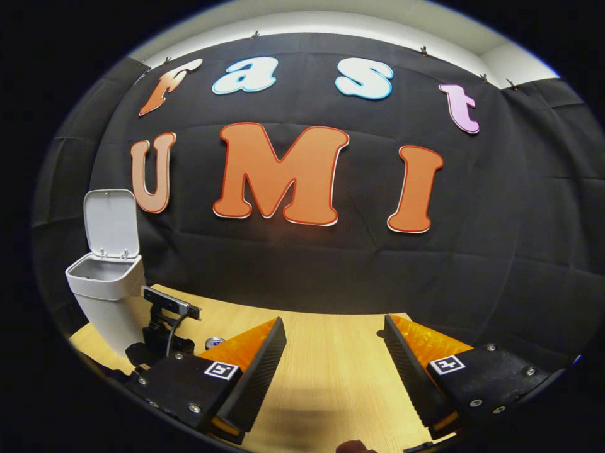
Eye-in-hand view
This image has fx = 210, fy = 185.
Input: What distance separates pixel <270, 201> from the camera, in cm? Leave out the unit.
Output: 51.7
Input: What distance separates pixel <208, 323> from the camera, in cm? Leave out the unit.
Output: 51.9
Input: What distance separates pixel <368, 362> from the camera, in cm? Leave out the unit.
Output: 38.4
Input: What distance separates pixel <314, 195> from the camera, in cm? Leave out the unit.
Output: 50.6
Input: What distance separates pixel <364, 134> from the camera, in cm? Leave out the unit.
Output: 47.0
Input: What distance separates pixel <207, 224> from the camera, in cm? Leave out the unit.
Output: 55.3
